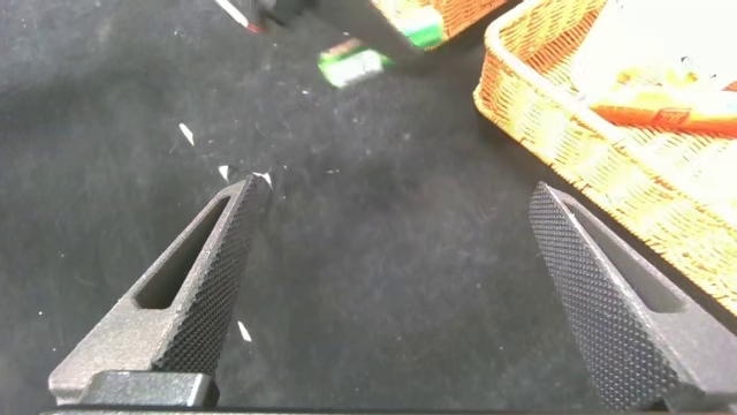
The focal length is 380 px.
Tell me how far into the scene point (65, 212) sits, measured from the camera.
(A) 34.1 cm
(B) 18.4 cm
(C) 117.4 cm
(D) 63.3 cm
A
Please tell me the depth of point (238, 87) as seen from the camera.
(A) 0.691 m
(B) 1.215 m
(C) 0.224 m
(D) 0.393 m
D
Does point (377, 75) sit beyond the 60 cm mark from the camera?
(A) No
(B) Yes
A
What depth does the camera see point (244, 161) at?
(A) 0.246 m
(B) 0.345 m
B
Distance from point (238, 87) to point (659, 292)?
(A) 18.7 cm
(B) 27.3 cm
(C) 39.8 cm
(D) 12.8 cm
C
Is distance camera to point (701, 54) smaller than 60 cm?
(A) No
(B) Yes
B
